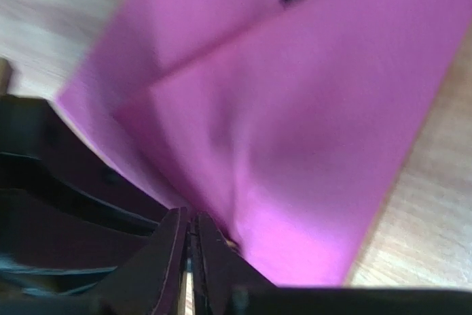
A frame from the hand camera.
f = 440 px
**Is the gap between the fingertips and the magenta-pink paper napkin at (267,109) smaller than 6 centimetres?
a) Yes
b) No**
a

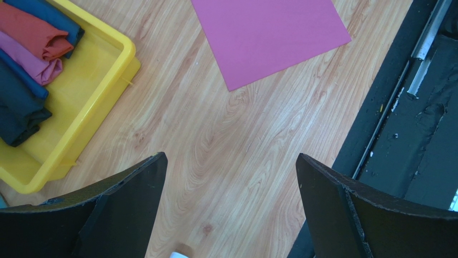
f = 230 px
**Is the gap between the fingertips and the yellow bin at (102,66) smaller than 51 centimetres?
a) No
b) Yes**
b

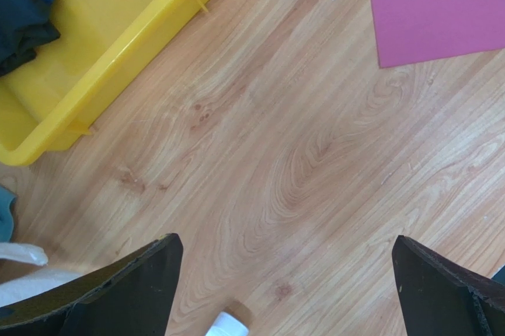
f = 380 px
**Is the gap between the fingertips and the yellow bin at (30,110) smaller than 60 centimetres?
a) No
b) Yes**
b

